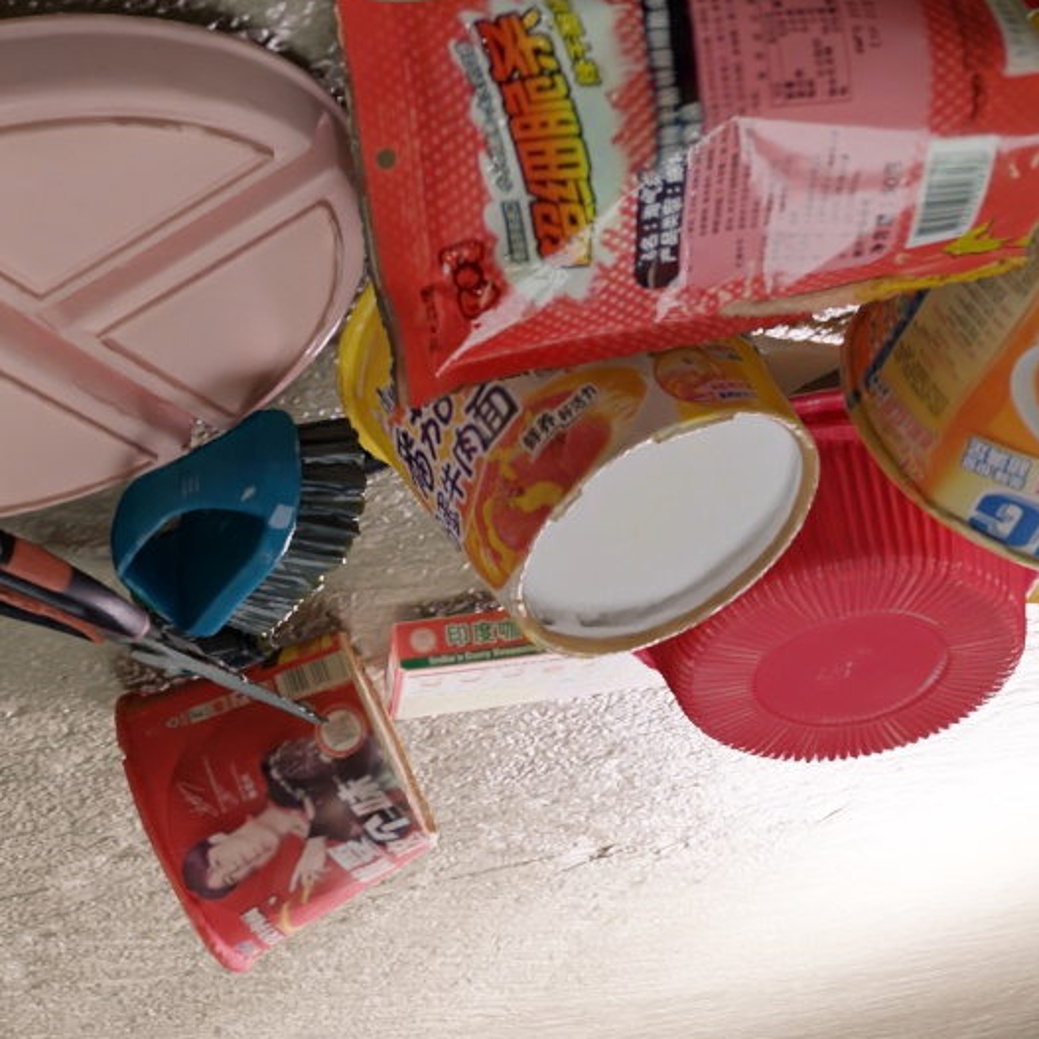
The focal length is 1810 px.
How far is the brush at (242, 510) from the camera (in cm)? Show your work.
Opposite edges: (111, 526), (360, 526)
True span across the view ≈ 8.7 cm
Span in the image = 360 - 111 = 249 px
Distance from the camera = focal length × true span / span in the image = 1810 × 8.7 / 249 = 63.2 cm
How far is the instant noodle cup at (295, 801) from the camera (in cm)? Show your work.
Opposite edges: (127, 694), (244, 971)
True span across the view ≈ 13.7 cm
Span in the image = √((244 - 127)² + (971 - 694)²) = 301 px
Distance from the camera = focal length × true span / span in the image = 1810 × 13.7 / 301 = 82.4 cm
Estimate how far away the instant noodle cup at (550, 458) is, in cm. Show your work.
Opposite edges: (364, 446), (817, 446)
True span across the view ≈ 14.7 cm
Span in the image = 817 - 364 = 453 px
Distance from the camera = focal length × true span / span in the image = 1810 × 14.7 / 453 = 58.7 cm
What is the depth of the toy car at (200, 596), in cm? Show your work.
Opposite edges: (110, 530), (290, 530)
True span across the view ≈ 7.4 cm
Span in the image = 290 - 110 = 180 px
Distance from the camera = focal length × true span / span in the image = 1810 × 7.4 / 180 = 74.4 cm
